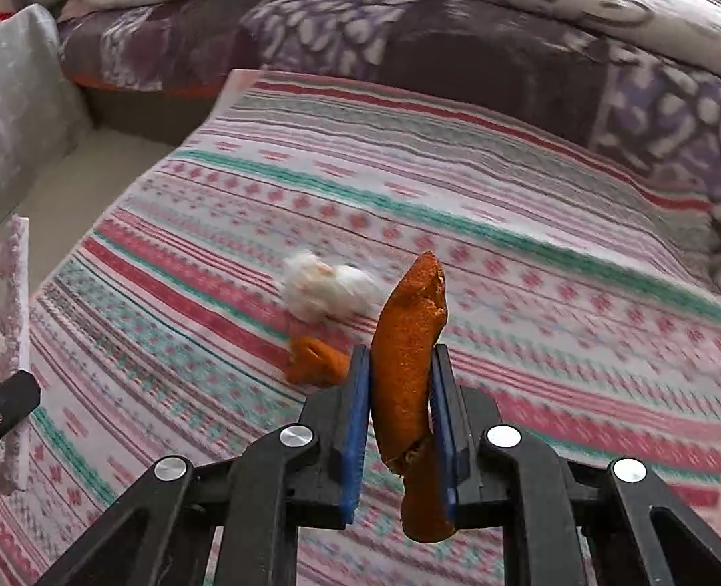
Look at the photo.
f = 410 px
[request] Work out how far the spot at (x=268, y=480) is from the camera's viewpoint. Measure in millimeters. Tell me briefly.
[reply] The spot at (x=268, y=480) appears at a camera distance of 67 millimeters.
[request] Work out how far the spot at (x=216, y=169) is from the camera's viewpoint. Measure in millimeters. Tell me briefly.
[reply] The spot at (x=216, y=169) appears at a camera distance of 394 millimeters.
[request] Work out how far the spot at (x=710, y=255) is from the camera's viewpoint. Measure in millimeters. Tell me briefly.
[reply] The spot at (x=710, y=255) appears at a camera distance of 325 millimeters.
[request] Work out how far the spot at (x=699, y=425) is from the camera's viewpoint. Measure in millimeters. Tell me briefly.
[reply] The spot at (x=699, y=425) appears at a camera distance of 201 millimeters.
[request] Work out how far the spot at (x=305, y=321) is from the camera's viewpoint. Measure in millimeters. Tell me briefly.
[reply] The spot at (x=305, y=321) appears at a camera distance of 292 millimeters.
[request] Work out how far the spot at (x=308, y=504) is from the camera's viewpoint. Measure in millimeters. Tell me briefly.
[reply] The spot at (x=308, y=504) appears at a camera distance of 66 millimeters.
